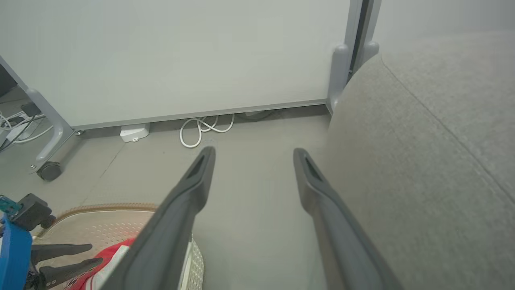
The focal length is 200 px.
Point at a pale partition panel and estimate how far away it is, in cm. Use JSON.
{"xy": [181, 60], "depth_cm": 53.6}
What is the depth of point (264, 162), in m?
0.58
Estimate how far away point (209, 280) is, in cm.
37.7
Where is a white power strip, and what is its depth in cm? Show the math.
Position in the image: (135, 132)
Endpoints: (120, 134), (149, 131)
Span in pixels = sqrt((149 - 120)**2 + (134 - 131)**2) = 29 px
Real span ~ 10.1 cm
Distance = focal length * real span / span in pixels = 200 * 10.1 / 29 = 69.7 cm
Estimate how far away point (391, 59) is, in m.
0.23
